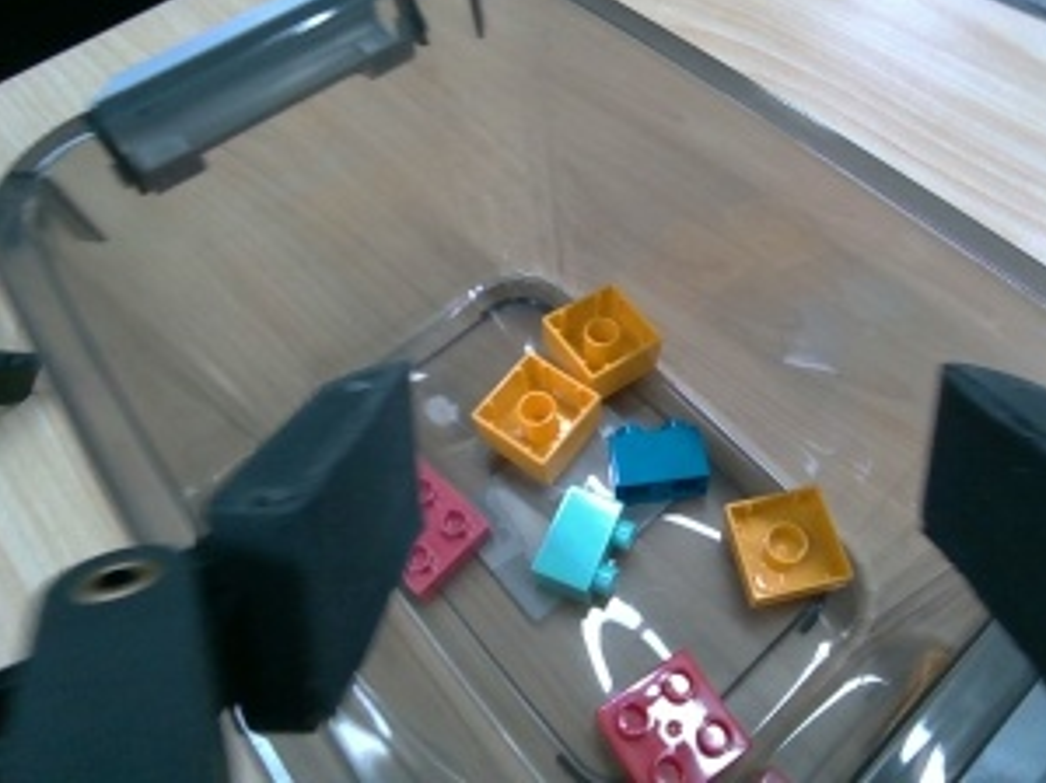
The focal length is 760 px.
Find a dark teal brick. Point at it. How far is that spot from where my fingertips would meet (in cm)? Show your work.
Where the fingertips would meet: pixel (670, 407), depth ≈ 11.2 cm
Dark teal brick: pixel (659, 459), depth ≈ 25.4 cm
Forward = object depth - fingertip depth = 25.4 - 11.2 = 14.2 cm
Right of the fingertips ≈ 0.8 cm
Down from the fingertips ≈ 2.6 cm
Total distance = sqrt(forward^2 + right^2 + down^2) = sqrt(14.2^2 + 0.8^2 + 2.6^2) = 14.5 cm
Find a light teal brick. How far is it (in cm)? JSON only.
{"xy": [582, 540], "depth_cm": 24.0}
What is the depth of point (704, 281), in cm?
24.4
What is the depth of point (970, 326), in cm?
17.0
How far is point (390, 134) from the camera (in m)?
0.254
